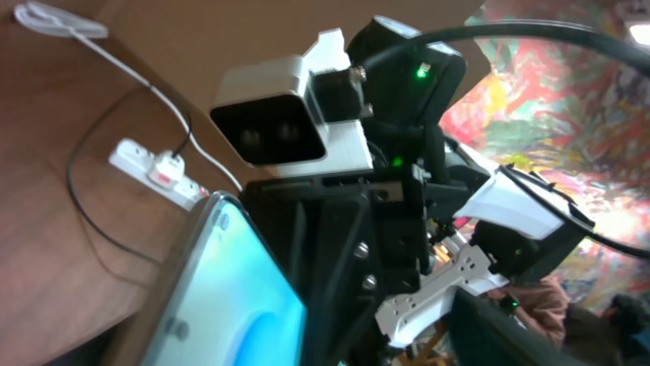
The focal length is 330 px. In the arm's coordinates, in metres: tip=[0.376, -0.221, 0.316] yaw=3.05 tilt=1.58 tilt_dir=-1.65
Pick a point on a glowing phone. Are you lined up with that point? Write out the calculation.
Glowing phone: at (229, 295)
Where the gripper would land, going straight down: (271, 336)
Offset right in the image ≈ -0.022 m
Offset up in the image ≈ -0.007 m, after correcting for the viewing angle (in raw pixels, the point is above the landing spot)
Image right, in the arm's axes = (cos(yaw), sin(yaw)) = (cos(3.05), sin(3.05)) = (-0.996, 0.091)
Image up, in the arm's axes = (-sin(yaw), cos(yaw)) = (-0.091, -0.996)
Move = offset right × image right + offset up × image up = -0.022 × (-0.996, 0.091) + (-0.007) × (-0.091, -0.996) = (0.023, 0.005) m
New position = tip + move = (0.376, -0.221) + (0.023, 0.005) = (0.399, -0.216) m
Length of the move = √(0.023² + 0.005²) = 0.024 m
Lined up (within 0.02 m)? 0.024 ≥ 0.02, so no
